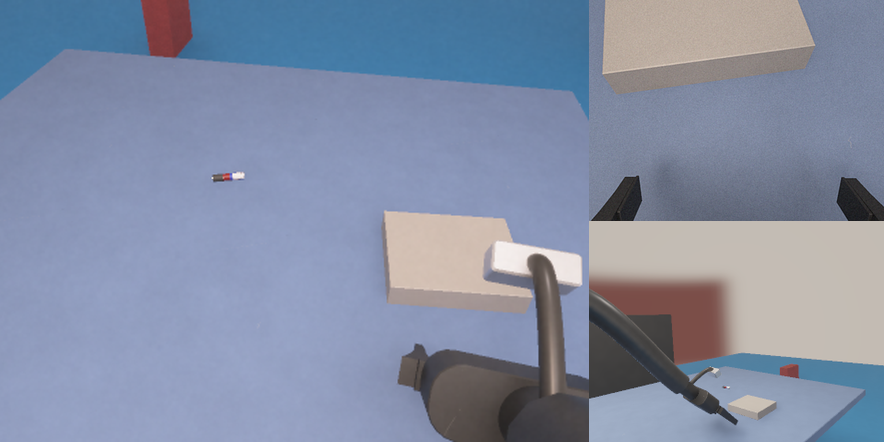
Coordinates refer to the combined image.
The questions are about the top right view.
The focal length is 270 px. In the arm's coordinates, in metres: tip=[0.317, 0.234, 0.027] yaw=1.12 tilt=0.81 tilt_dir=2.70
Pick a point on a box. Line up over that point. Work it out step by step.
Box: at (700, 40)
Where the gripper would land if lowered vertically: (736, 197)
Gap right in the picture ≈ -0.025 m
Gap up in the picture ≈ 0.105 m
Picture right, in the arm's axes = (cos(yaw), sin(yaw)) = (cos(1.12), sin(1.12)) = (0.436, 0.900)
Picture up, in the arm's axes = (-sin(yaw), cos(yaw)) = (-0.900, 0.436)
Move = gap right × picture right + gap up × picture up = -0.025 × (0.436, 0.900) + 0.105 × (-0.900, 0.436) = (-0.105, 0.023) m
Goal = tip + move = (0.317, 0.234) + (-0.105, 0.023) = (0.212, 0.257) m
Distance to move = √((-0.105)² + 0.023²) = 0.107 m
Lined up before moving (within 0.02 m)? 0.107 ≥ 0.02, so no
